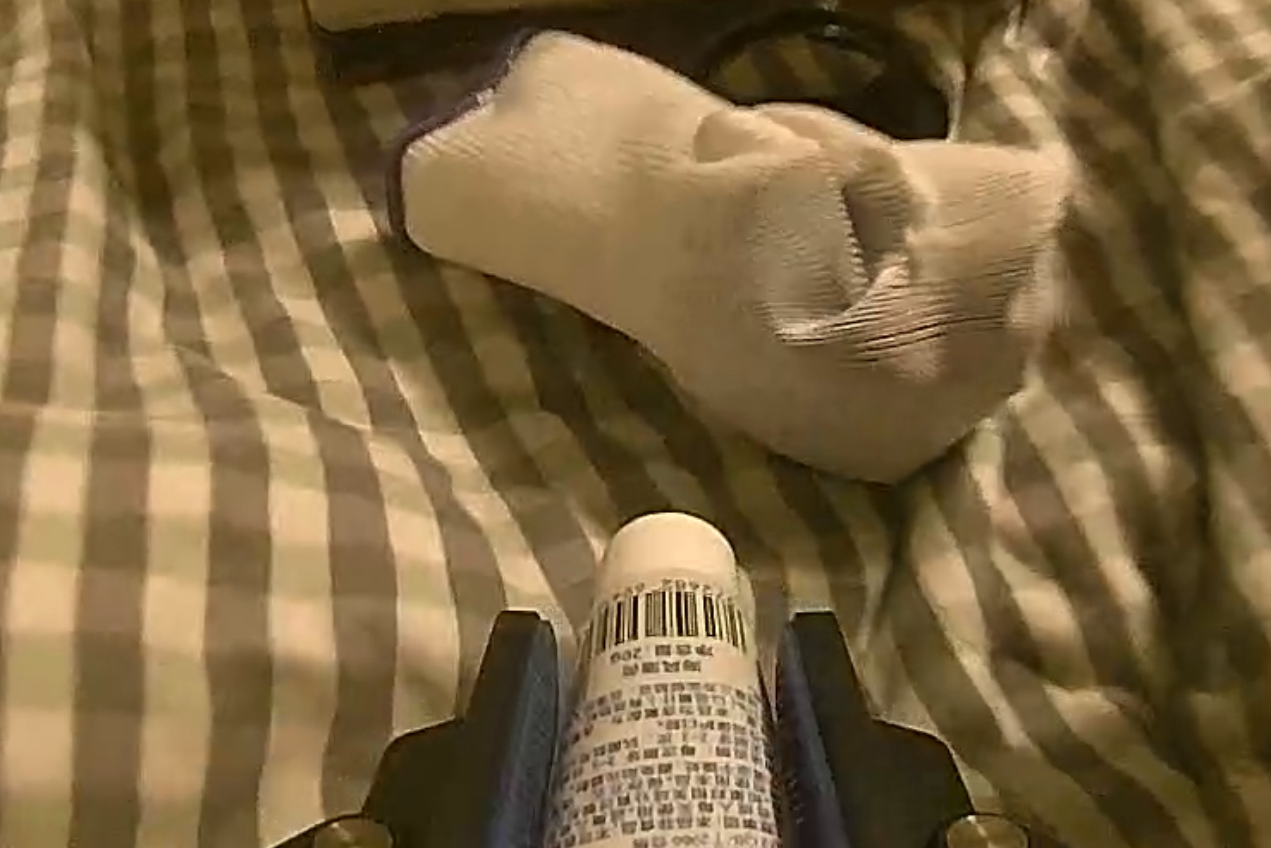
Q1. Which side of the white sock at [848, 291] do I nudge, right or left, so it ends up farther from the middle of the image?
A1. left

Q2. To slip past the white sock at [848, 291] without contact, should the gripper travel along the right or left part of the frame?
A2. left

